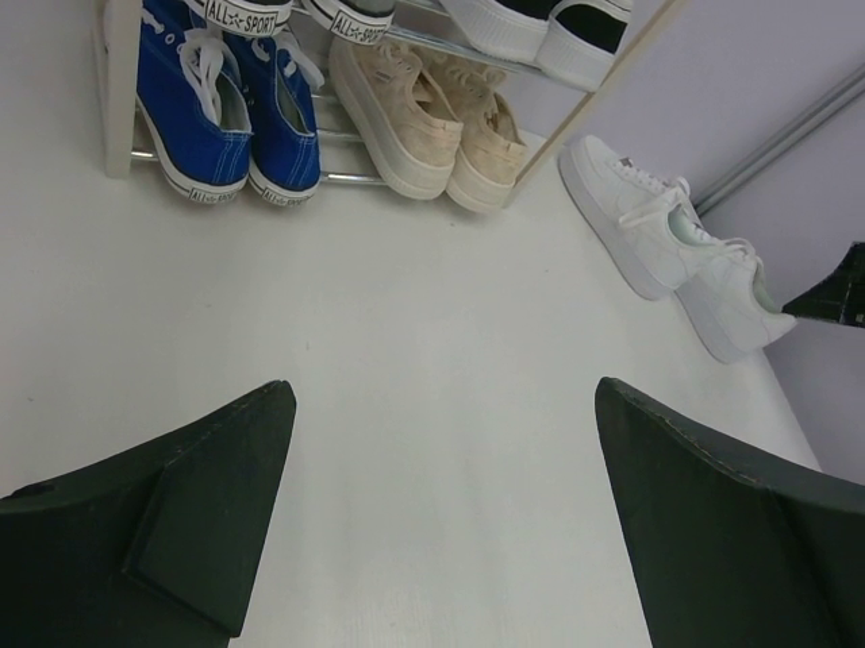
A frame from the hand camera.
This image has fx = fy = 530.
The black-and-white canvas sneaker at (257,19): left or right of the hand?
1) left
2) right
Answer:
1) left
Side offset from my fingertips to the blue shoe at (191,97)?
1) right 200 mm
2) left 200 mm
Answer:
2) left 200 mm
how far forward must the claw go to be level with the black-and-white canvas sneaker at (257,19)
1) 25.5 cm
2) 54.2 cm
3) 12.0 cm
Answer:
1) 25.5 cm
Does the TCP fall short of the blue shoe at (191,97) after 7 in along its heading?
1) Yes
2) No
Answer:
1) Yes
